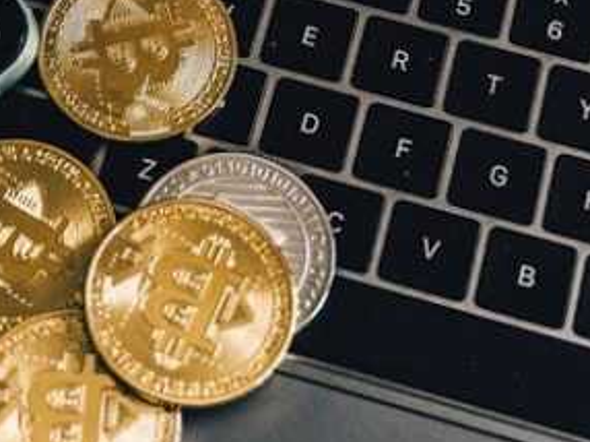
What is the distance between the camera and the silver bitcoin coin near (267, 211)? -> Roughly 52.7 centimetres.
